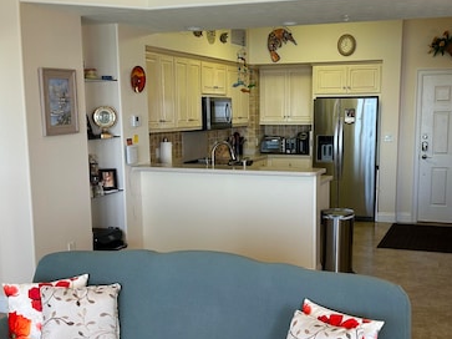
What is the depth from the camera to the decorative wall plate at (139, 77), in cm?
548.8
